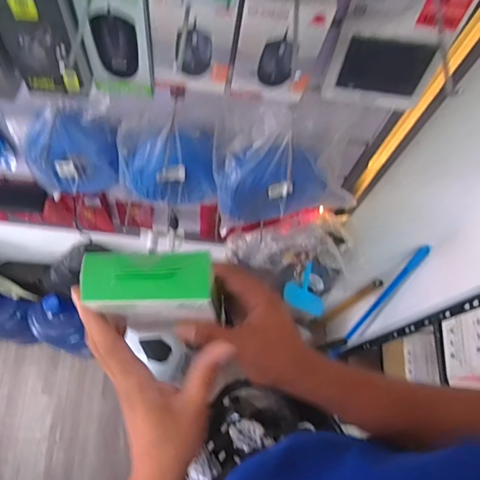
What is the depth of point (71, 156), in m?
0.676
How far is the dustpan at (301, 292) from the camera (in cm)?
113.2
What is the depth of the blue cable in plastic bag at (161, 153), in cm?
69.0
